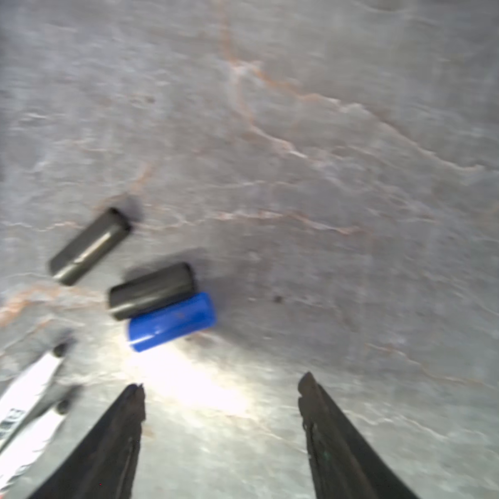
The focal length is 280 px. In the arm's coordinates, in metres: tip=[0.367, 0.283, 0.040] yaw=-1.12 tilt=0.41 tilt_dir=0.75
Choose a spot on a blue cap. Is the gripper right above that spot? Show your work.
Blue cap: at (172, 321)
Going straight down, the gripper lands at: (227, 359)
Gap right in the image ~ -0.021 m
Gap up in the image ~ 0.019 m
Image right, in the arm's axes = (cos(yaw), sin(yaw)) = (cos(-1.12), sin(-1.12)) = (0.436, -0.900)
Image up, in the arm's axes = (-sin(yaw), cos(yaw)) = (0.900, 0.436)
Move = gap right * image right + gap up * image up = -0.021 * (0.436, -0.900) + 0.019 * (0.900, 0.436) = (0.008, 0.027) m
New position = tip + move = (0.367, 0.283) + (0.008, 0.027) = (0.375, 0.310) m
Distance to move = sqrt(0.008**2 + 0.027**2) = 0.028 m
Lined up (within 0.02 m)? 0.028 >= 0.02, so no
